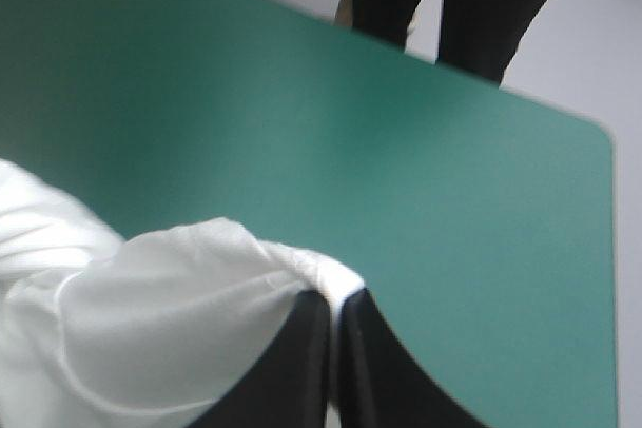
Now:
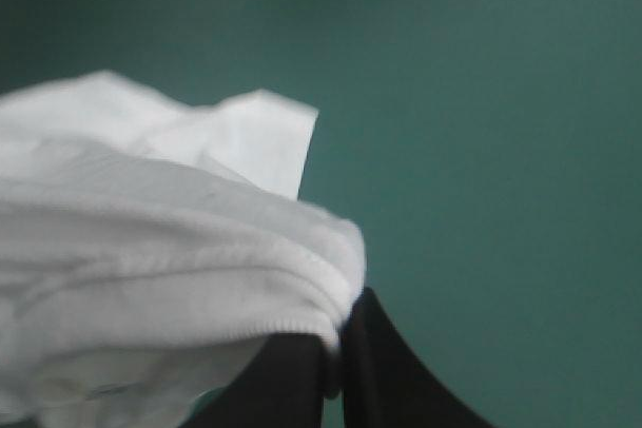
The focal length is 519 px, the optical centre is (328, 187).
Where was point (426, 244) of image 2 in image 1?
[432, 320]
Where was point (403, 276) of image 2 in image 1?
[414, 342]
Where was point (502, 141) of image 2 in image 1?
[490, 252]
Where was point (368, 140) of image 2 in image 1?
[391, 244]
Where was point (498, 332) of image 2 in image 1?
[488, 393]
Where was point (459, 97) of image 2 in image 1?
[457, 219]
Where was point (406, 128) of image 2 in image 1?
[418, 237]
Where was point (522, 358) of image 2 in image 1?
[507, 416]
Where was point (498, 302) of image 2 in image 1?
[488, 370]
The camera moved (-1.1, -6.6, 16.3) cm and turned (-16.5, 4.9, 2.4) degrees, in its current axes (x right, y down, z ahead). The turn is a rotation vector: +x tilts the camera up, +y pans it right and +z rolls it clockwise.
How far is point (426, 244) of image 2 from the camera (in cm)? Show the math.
Match in image 1: (432, 320)
Lens distortion: small
With the camera's turn undone = (432, 320) rotated by (16.5, -4.9, -2.4) degrees = (386, 164)
Shift in y = 164 - 244 = -80 px
Pixels from centre = 164 - 187 = -23 px
Depth = (focal length * move down - pixels from centre * move ahead) / shift = (519 * (-6.6) - (-23) * 16.3) / (-80) = (-3425.4 - (-374.9)) / (-80) = -3050.5 / (-80) = 38.1 cm
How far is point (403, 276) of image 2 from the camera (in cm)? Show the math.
Match in image 1: (414, 342)
Lens distortion: small
With the camera's turn undone = (414, 342) rotated by (16.5, -4.9, -2.4) degrees = (369, 185)
Shift in y = 185 - 276 = -91 px
Pixels from centre = 185 - 187 = -2 px
Depth = (focal length * move down - pixels from centre * move ahead) / shift = (519 * (-6.6) - (-2) * 16.3) / (-91) = (-3425.4 - (-32.6)) / (-91) = -3392.8 / (-91) = 37.3 cm
